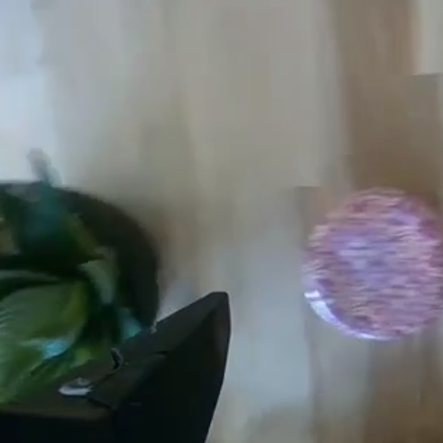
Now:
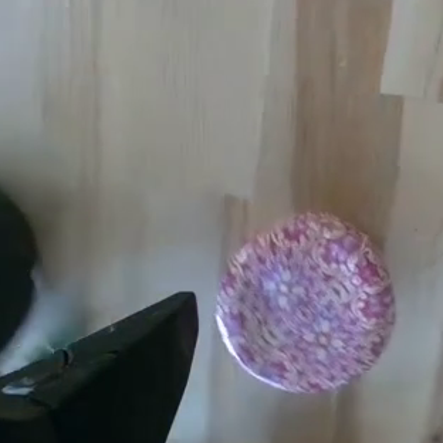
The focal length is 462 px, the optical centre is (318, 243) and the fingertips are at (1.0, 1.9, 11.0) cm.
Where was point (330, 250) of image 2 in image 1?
[392, 215]
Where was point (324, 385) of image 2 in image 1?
[406, 331]
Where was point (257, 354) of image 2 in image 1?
[347, 311]
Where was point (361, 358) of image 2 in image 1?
[434, 303]
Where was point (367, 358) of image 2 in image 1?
[439, 302]
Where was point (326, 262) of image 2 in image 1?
[390, 225]
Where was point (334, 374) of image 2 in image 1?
[413, 320]
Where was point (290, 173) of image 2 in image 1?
[348, 159]
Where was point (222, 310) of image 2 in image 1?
[312, 277]
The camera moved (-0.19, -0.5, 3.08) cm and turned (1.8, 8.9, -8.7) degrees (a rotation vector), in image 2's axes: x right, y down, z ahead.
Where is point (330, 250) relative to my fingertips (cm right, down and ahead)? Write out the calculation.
Match in image 1: (392, 215)
Lens distortion: small
Without the rotation = (392, 215) rotated by (-1.8, -8.9, 8.7) degrees = (322, 236)
Disparity in y = 236 - 250 = -14 px
Pixels from centre = 236 - 243 = -7 px
Depth = (focal length * move down - pixels from centre * move ahead) / disparity = (462 * (-0.5) - (-7) * 3.08) / (-14) = (-231 - (-21.56)) / (-14) = -209.44 / (-14) = 15.0 cm
Right of the camera = (x - centre x) * depth / focal length = (330 - 318) * 15.0 / 462 = 0.4 cm
Down from the camera = (y - centre y) * depth / focal length = (250 - 243) * 15.0 / 462 = 0.2 cm
From the fingertips = (right, down, depth) - fingertips = (0.4, 0.2, 15.0) - (1.0, 1.9, 11.0) = (-0.6, -1.7, 4.0) cm
Is that point where the fingertips would close? no
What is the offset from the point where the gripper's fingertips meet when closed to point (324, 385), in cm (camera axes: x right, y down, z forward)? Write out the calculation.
Match in image 1: (406, 331)
Lens distortion: small
Without the rotation = (406, 331) rotated by (-1.8, -8.9, 8.7) degrees = (319, 351)
Disparity in y = 351 - 385 = -34 px
Pixels from centre = 351 - 243 = 108 px
Depth = (focal length * move down - pixels from centre * move ahead) / disparity = (462 * (-0.5) - 108 * 3.08) / (-34) = (-231 - 332.64) / (-34) = -563.64 / (-34) = 16.6 cm
Right of the camera = (x - centre x) * depth / focal length = (324 - 318) * 16.6 / 462 = 0.2 cm
Down from the camera = (y - centre y) * depth / focal length = (385 - 243) * 16.6 / 462 = 5.1 cm
From the fingertips = (right, down, depth) - fingertips = (0.2, 5.1, 16.6) - (1.0, 1.9, 11.0) = (-0.8, 3.2, 5.6) cm
Is that point where the fingertips would close? no
